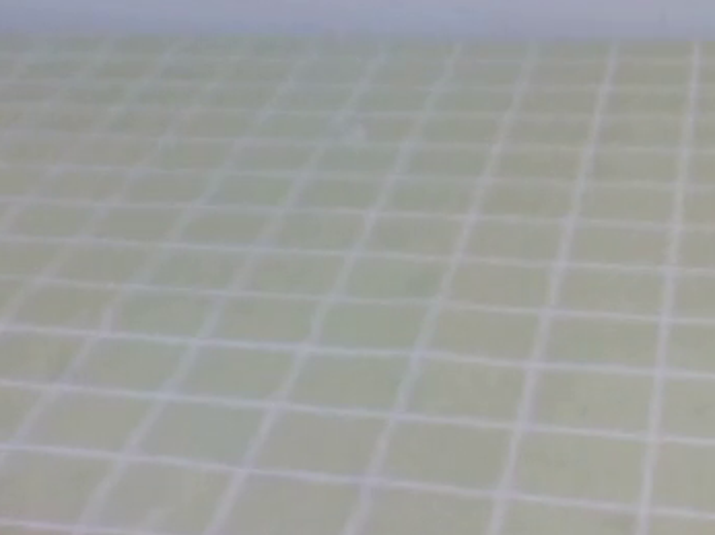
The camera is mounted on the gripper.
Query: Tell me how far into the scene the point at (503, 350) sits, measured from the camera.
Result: Approx. 0.536 meters
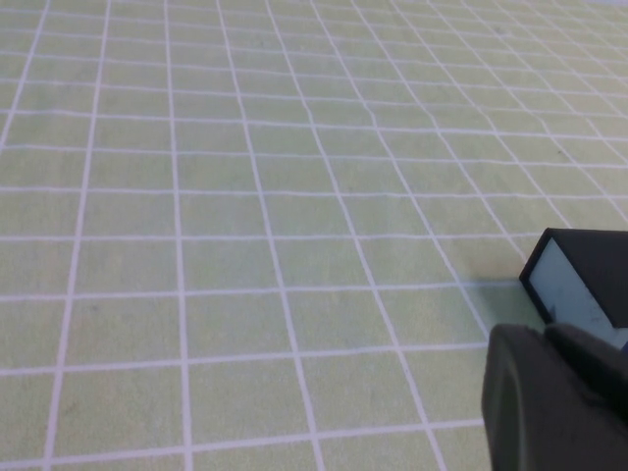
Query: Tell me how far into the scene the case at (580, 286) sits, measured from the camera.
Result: Approx. 0.275 meters
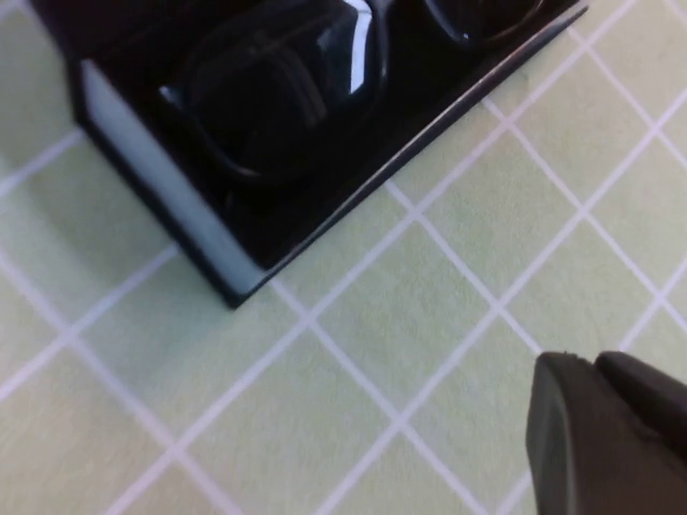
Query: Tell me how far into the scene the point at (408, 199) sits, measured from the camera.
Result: Approx. 0.210 meters
